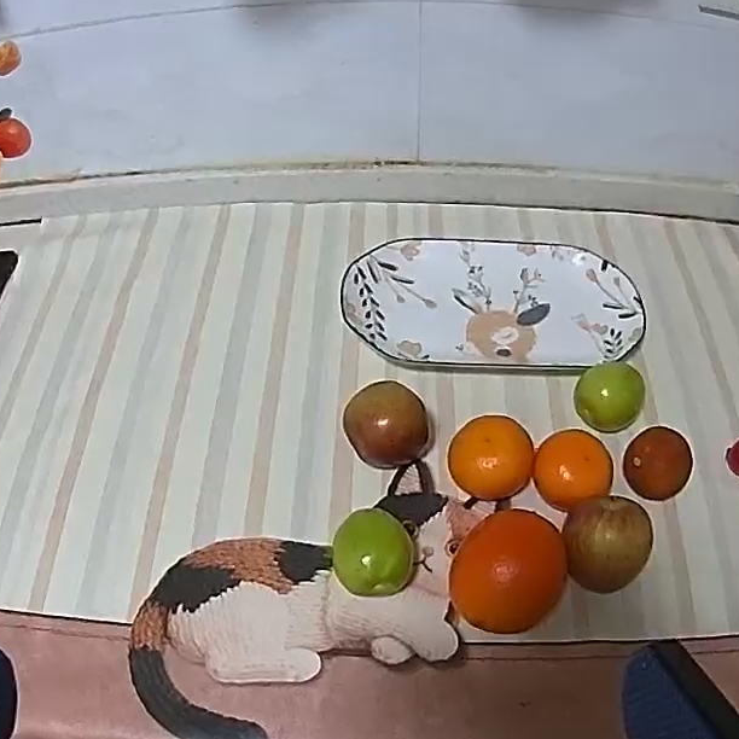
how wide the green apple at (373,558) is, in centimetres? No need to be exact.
roughly 5 centimetres

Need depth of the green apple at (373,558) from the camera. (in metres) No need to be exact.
roughly 0.49 metres

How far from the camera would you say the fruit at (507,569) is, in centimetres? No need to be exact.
roughly 46 centimetres

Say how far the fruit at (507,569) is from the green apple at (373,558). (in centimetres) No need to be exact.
roughly 9 centimetres

